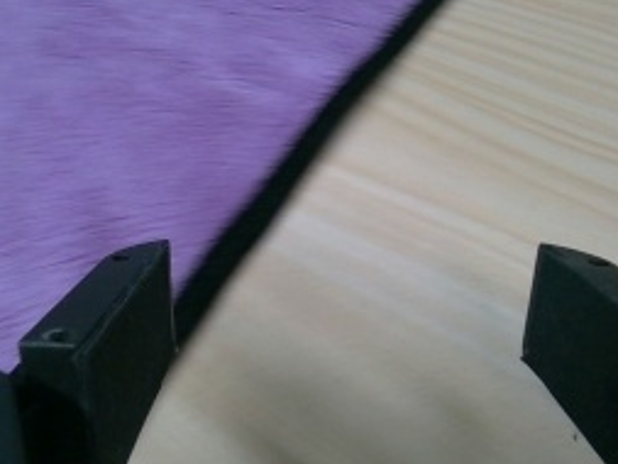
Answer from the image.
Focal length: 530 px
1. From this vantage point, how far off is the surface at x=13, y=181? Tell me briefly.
About 16.2 cm.
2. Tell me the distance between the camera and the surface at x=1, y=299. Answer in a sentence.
It's roughly 14.1 cm from the lens.
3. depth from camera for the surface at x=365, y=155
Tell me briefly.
About 16.2 cm.
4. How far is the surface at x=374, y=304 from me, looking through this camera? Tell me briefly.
Around 13.7 cm.
